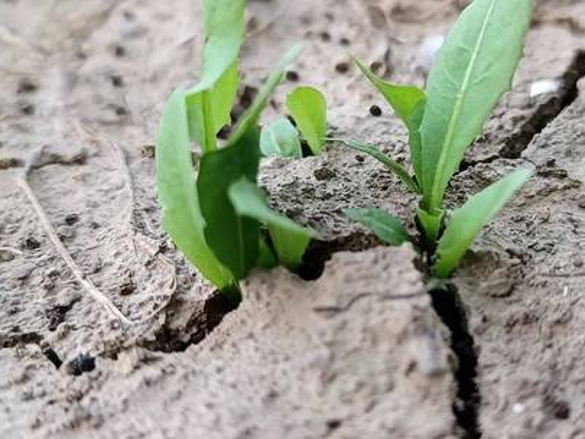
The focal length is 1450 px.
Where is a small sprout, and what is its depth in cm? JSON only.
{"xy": [309, 116], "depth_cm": 29.7}
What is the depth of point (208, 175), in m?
0.239
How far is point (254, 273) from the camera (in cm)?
25.3
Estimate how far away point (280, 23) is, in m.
0.360
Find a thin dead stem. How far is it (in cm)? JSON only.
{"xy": [62, 249], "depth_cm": 28.5}
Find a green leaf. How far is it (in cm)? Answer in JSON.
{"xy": [184, 194], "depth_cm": 24.7}
